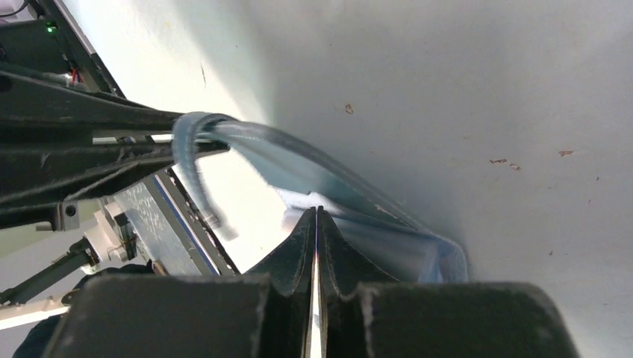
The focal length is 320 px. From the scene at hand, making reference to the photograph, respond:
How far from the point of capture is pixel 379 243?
0.437 feet

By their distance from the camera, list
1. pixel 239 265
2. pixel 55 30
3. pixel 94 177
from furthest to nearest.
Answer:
pixel 55 30, pixel 239 265, pixel 94 177

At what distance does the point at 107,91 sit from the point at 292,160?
1.103 ft

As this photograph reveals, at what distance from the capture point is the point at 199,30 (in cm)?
18.0

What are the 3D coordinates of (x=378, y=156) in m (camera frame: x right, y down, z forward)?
(0.023, -0.009, 0.127)

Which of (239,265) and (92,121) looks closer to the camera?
(92,121)

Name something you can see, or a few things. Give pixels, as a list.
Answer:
- thin pale card (313, 283)

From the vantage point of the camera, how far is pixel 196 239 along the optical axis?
1.250ft

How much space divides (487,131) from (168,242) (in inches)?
20.46

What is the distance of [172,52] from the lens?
217 mm

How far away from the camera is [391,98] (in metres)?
0.111

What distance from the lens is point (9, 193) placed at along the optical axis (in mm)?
110

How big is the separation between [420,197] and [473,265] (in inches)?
1.22

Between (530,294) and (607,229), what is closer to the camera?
(530,294)

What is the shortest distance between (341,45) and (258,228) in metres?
0.161

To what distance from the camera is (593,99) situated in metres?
0.073

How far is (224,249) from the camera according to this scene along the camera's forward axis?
32.7 cm

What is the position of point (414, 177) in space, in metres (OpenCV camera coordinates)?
(0.035, -0.001, 0.119)
